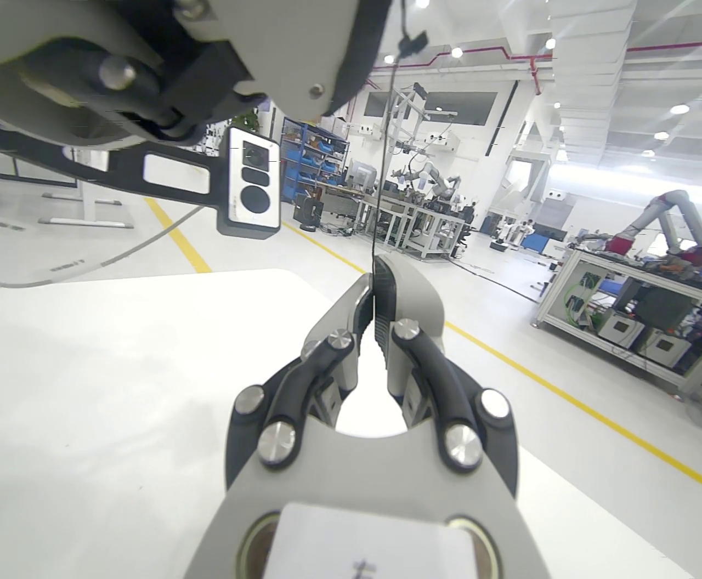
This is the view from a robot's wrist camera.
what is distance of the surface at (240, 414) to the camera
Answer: 65 millimeters
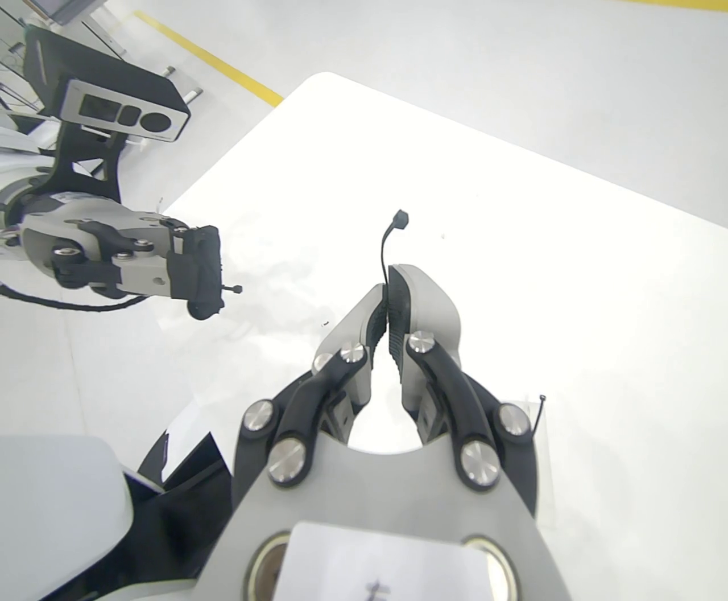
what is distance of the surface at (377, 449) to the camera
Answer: 288 millimeters
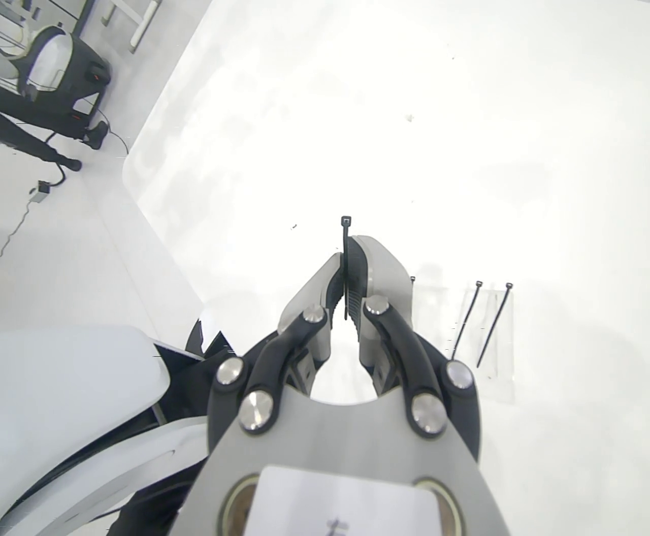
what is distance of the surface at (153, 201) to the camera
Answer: 463 millimeters
